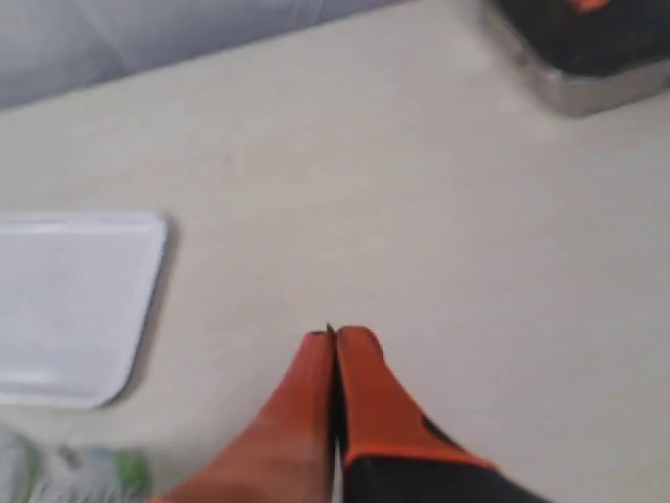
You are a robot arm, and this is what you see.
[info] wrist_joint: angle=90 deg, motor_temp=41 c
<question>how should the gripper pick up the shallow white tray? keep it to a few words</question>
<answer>pinch its rim and keep it level</answer>
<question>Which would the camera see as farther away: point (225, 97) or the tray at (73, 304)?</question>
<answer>point (225, 97)</answer>
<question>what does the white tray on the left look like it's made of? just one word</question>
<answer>plastic</answer>
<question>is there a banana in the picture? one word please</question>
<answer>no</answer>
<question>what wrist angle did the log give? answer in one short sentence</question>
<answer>the wrist angle was 90 degrees.</answer>
